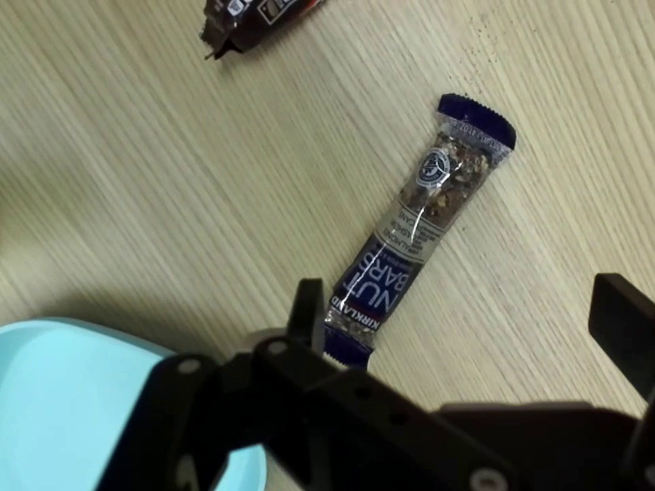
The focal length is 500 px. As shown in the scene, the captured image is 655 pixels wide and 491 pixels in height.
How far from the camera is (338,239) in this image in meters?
0.284

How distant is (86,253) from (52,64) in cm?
10.4

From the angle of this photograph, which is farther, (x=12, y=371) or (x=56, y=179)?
(x=12, y=371)

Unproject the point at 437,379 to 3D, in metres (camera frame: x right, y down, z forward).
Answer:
(0.067, 0.081, 0.298)

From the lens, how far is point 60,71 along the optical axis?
27.7cm

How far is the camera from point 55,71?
27.7cm

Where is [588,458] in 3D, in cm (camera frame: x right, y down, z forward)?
(4.3, 3.5, 7.9)

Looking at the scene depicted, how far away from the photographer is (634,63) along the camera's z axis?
251 mm

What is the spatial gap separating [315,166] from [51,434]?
0.235 m

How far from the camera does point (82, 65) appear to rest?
0.904 ft

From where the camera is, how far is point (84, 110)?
281 millimetres

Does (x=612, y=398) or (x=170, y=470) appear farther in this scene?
(x=612, y=398)

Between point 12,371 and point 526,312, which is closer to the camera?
point 526,312

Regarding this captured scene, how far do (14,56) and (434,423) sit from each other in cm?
29.9

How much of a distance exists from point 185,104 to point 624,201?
24.8 cm

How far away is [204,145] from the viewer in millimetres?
279

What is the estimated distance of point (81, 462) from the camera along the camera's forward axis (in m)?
0.327
